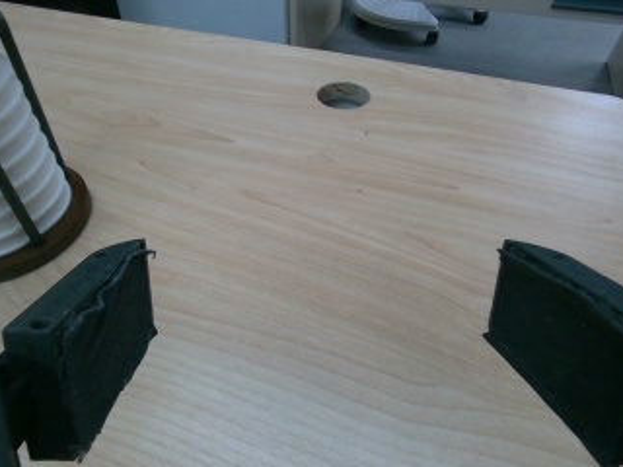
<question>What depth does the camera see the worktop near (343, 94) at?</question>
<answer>The depth is 40.0 centimetres.</answer>
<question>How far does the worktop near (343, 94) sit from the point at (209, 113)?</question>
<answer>Straight line: 12.6 centimetres.</answer>
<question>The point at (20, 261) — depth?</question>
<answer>Looks like 23.8 centimetres.</answer>
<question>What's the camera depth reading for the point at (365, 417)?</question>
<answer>Roughly 19.5 centimetres from the viewpoint.</answer>
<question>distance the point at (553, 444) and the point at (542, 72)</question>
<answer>It's about 194.8 centimetres.</answer>
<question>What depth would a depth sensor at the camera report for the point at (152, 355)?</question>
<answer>21.2 centimetres.</answer>
